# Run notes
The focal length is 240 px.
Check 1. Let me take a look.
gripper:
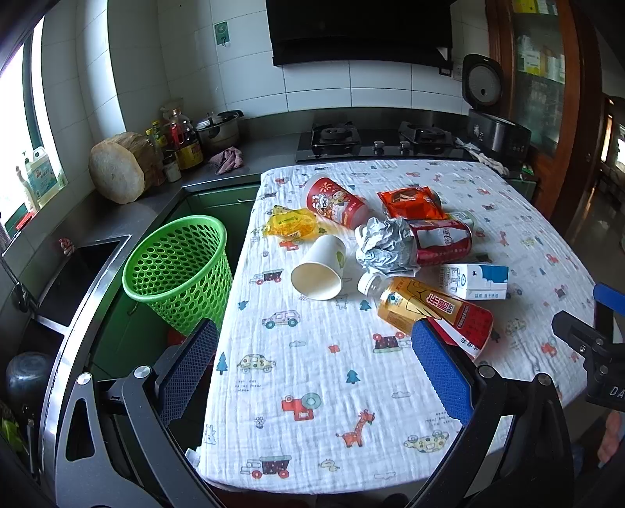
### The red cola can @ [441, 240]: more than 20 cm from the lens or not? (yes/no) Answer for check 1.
Yes.

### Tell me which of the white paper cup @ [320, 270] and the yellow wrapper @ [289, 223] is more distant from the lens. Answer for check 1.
The yellow wrapper is further away.

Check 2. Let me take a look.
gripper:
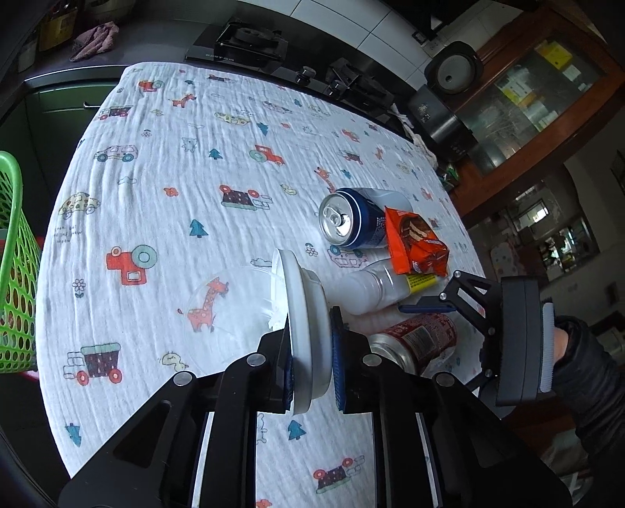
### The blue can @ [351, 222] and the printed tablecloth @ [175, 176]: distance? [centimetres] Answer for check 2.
I'd say 18.1 cm.

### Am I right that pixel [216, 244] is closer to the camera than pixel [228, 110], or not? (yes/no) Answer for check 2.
Yes.

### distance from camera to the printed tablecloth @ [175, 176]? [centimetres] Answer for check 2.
The depth is 20.2 cm.

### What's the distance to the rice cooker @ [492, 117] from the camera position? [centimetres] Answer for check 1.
Estimated at 69.5 cm.

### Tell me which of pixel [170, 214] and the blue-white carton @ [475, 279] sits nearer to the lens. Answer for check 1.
The blue-white carton @ [475, 279], by the look of it.

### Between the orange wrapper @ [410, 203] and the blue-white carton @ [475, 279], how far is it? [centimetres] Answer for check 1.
Best guess: 17.4 cm.

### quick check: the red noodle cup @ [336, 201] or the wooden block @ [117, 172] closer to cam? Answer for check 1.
Should be the red noodle cup.

